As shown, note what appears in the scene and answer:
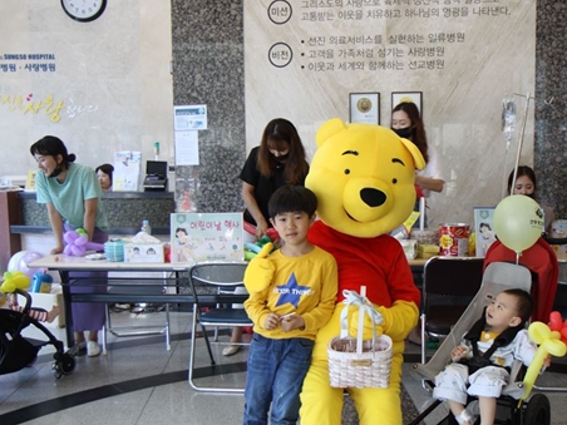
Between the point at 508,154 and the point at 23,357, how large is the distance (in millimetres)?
4060

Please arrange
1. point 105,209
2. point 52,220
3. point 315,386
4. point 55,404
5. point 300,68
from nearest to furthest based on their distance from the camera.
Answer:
point 315,386 → point 55,404 → point 52,220 → point 300,68 → point 105,209

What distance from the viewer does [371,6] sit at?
17.0 ft

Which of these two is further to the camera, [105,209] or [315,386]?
[105,209]

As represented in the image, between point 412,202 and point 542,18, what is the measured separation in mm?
3665

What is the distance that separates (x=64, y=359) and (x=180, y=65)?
2727mm

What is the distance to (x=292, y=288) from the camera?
2.15m

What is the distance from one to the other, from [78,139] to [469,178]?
456 centimetres

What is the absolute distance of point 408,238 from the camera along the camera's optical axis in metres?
3.86

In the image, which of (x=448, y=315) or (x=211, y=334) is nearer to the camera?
(x=448, y=315)

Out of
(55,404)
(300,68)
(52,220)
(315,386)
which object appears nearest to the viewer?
(315,386)

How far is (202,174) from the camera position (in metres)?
5.47

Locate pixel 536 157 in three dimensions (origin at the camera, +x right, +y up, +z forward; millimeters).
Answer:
(2225, 488, 5119)

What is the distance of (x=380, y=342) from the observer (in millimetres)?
2027

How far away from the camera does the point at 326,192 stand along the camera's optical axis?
7.14 feet

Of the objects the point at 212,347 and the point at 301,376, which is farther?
the point at 212,347

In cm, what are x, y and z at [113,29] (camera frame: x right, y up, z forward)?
(-191, 207, 706)

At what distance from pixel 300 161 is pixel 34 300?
2.22 meters

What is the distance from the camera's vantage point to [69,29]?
7.09 metres

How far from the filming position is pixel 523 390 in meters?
2.22

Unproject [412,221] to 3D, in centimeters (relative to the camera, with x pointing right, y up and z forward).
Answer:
(86, -6, 396)

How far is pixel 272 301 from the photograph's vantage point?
2.17 metres

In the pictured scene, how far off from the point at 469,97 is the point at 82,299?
139 inches
